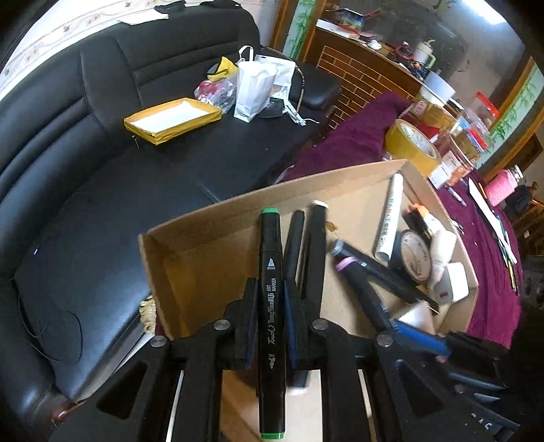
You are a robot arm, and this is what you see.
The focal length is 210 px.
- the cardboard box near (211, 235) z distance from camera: 14 cm
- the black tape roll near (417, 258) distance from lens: 18 cm
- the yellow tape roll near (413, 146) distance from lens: 24 cm
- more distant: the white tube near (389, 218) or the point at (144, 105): the point at (144, 105)
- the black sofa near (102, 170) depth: 54 cm
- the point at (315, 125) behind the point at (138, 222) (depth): 37 cm
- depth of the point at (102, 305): 38 cm
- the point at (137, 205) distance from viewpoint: 51 cm
